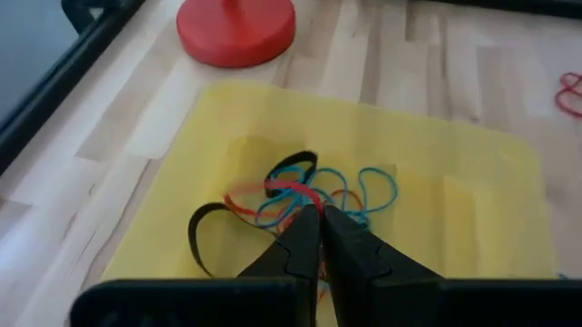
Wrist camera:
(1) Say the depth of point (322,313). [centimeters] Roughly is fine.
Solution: 21cm
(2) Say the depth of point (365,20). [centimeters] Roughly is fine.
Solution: 39cm
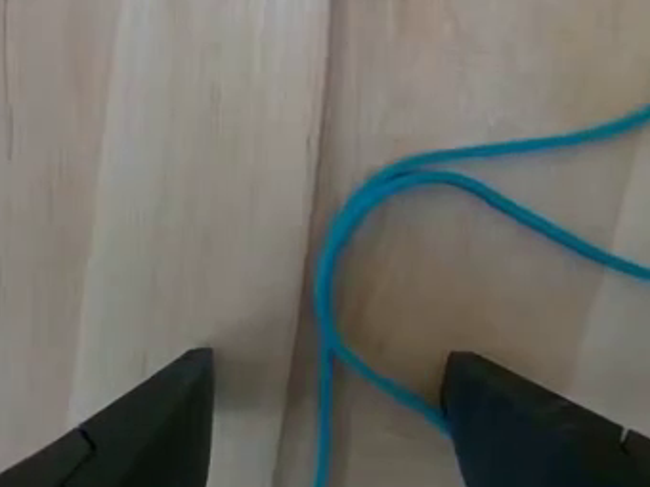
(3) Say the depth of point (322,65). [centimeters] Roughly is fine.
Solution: 9cm
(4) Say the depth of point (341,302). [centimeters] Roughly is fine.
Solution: 10cm
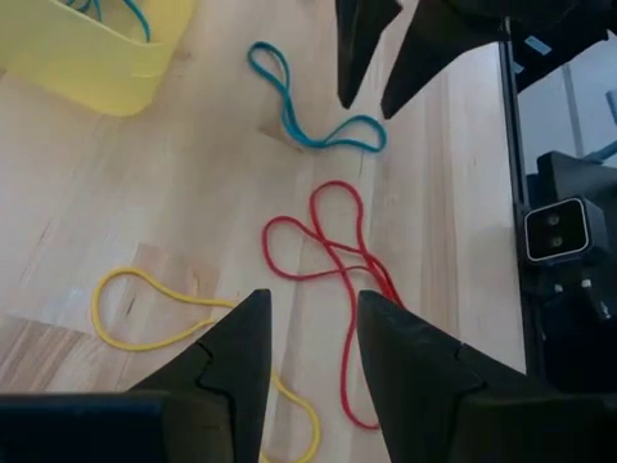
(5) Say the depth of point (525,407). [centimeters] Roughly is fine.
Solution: 5cm
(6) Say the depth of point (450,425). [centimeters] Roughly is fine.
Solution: 6cm
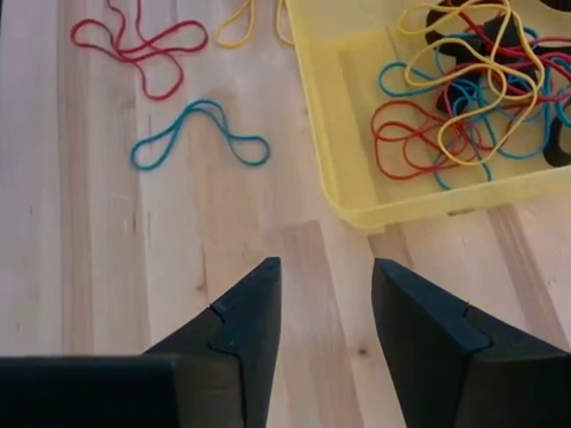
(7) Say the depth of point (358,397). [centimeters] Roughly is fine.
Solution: 24cm
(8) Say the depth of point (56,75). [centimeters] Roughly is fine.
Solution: 36cm
